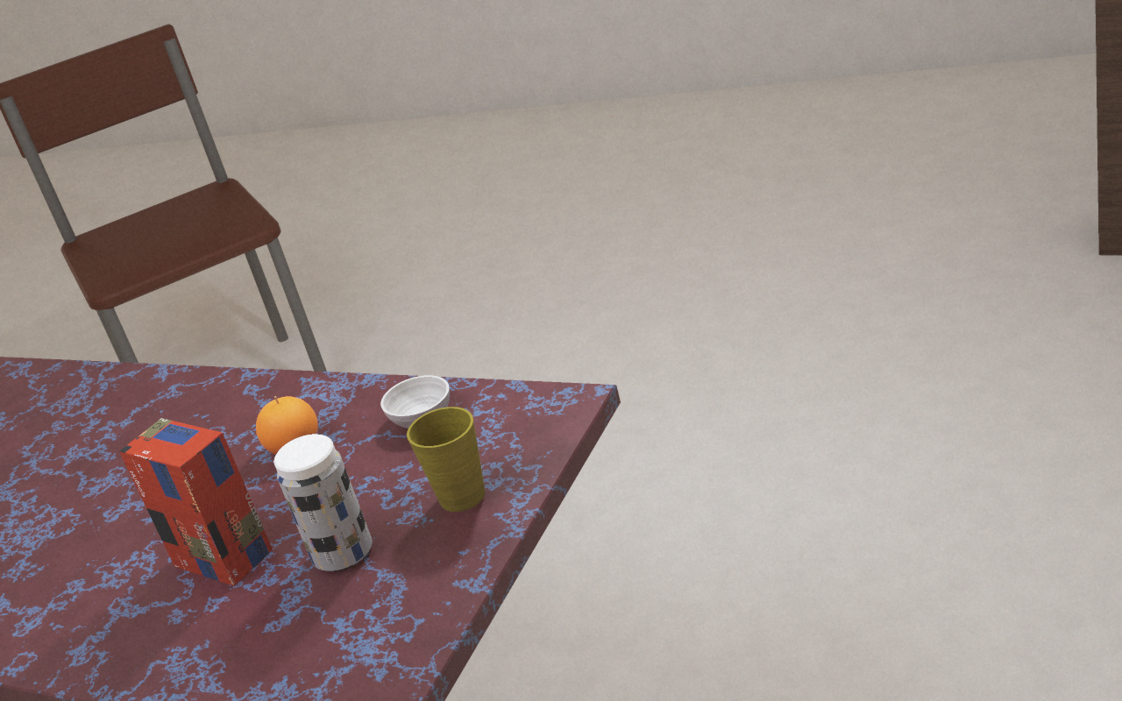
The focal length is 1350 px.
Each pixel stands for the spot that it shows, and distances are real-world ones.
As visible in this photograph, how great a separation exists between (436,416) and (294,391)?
373 millimetres

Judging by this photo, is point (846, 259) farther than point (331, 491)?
Yes

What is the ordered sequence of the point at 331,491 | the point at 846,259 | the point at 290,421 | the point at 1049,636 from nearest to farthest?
the point at 331,491 → the point at 290,421 → the point at 1049,636 → the point at 846,259

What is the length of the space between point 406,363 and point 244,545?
179.9 centimetres

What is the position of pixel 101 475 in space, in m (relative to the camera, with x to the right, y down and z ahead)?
(-0.589, 0.160, 1.731)

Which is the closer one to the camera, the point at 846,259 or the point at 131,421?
the point at 131,421

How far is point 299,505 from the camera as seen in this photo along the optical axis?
1405 mm

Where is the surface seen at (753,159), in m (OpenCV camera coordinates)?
(0.543, -0.538, 3.810)

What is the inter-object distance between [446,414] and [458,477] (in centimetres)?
7.7

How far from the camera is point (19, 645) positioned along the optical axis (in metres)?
1.47

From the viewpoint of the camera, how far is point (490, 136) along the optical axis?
4.40 m

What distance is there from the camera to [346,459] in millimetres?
1637

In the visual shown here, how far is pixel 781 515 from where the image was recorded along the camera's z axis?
2489 mm

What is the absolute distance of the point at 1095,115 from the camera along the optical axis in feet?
11.75

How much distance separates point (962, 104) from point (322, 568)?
9.507ft

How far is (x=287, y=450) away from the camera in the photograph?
1416 mm

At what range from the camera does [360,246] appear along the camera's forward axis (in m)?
3.89

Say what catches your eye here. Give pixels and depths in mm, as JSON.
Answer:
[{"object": "jar", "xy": [323, 502], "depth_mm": 1403}, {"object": "cup", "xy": [450, 459], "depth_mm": 1452}]
